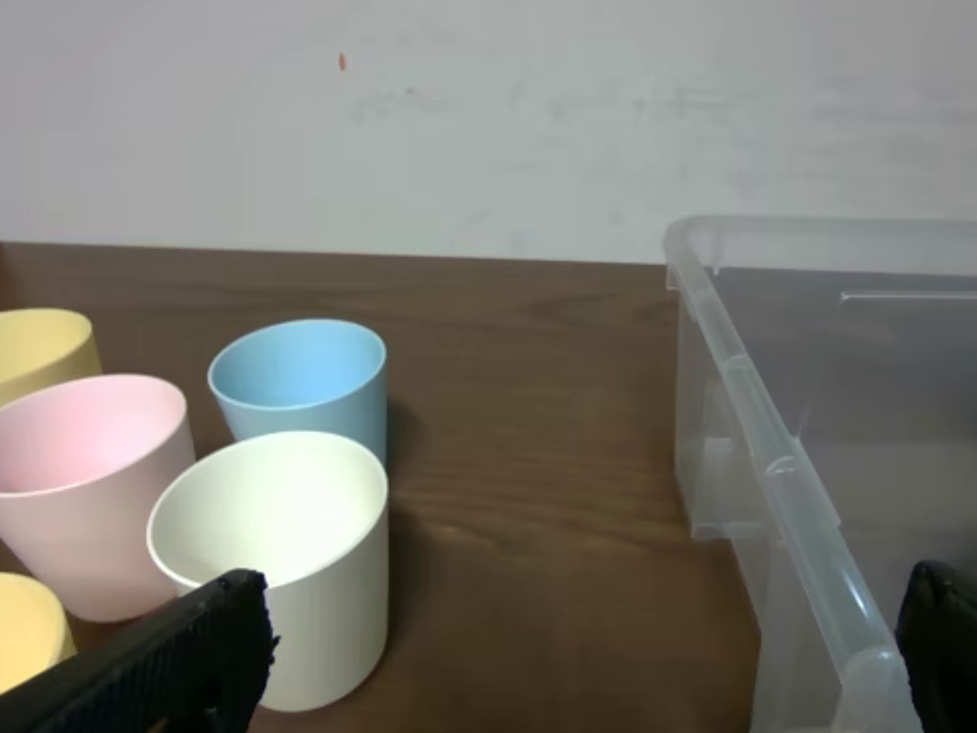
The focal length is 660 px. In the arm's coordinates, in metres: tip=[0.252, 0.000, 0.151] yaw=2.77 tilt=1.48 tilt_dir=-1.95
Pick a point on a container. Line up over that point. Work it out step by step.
Container: pixel (792, 491)
Where the gripper would land: below the image
Gap right in the image ≈ 0.058 m
Gap up in the image ≈ 0.060 m
Image right, in the arm's axes = (cos(yaw), sin(yaw)) = (cos(2.77), sin(2.77)) = (-0.932, 0.363)
Image up, in the arm's axes = (-sin(yaw), cos(yaw)) = (-0.363, -0.932)
Move = gap right * image right + gap up * image up = 0.058 * (-0.932, 0.363) + 0.060 * (-0.363, -0.932) = (-0.076, -0.035) m
New position = tip + move = (0.252, 0.000) + (-0.076, -0.035) = (0.176, -0.035) m
Distance to move = sqrt((-0.076)^2 + (-0.035)^2) = 0.084 m
Lined up already (within 0.02 m)? 0.084 >= 0.02, so no
